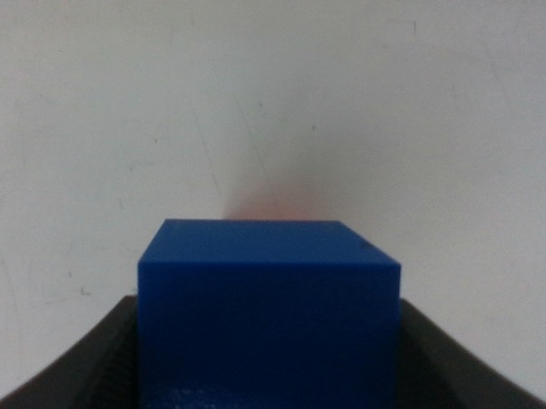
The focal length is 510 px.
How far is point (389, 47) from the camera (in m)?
0.270
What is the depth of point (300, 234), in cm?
17.1
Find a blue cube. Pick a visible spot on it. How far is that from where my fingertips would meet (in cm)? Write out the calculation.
Where the fingertips would meet: at (259, 340), depth: about 11.9 cm
Blue cube: at (270, 294), depth: about 11.8 cm
Ahead = object depth - fingertip depth = 11.8 - 11.9 = -0.1 cm
Right of the fingertips: about 0.2 cm
Down from the fingertips: about -1.1 cm
Distance = sqrt(ahead^2 + right^2 + down^2) = sqrt((-0.1)^2 + 0.2^2 + (-1.1)^2) = 1.1 cm
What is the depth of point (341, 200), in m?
0.268
